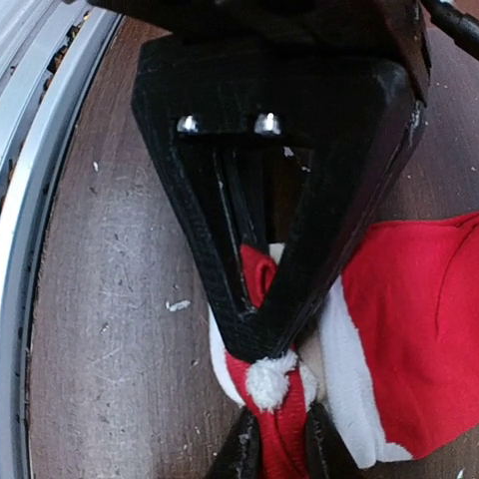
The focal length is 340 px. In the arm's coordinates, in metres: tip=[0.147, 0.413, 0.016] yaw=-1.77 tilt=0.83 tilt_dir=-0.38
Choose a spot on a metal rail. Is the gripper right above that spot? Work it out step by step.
Metal rail: pixel (2, 200)
Going straight down, the gripper lands at: (282, 419)
Error right in the image: about -0.116 m
Error up in the image: about 0.073 m
Image right, in the arm's axes = (cos(yaw), sin(yaw)) = (cos(-1.77), sin(-1.77)) = (-0.198, -0.980)
Image up, in the arm's axes = (-sin(yaw), cos(yaw)) = (0.980, -0.198)
Move = error right * image right + error up * image up = -0.116 * (-0.198, -0.980) + 0.073 * (0.980, -0.198) = (0.095, 0.099) m
Goal = tip + move = (0.147, 0.413) + (0.095, 0.099) = (0.242, 0.512) m
Distance to move = sqrt(0.095^2 + 0.099^2) = 0.137 m
Lined up (within 0.02 m)? 0.137 >= 0.02, so no
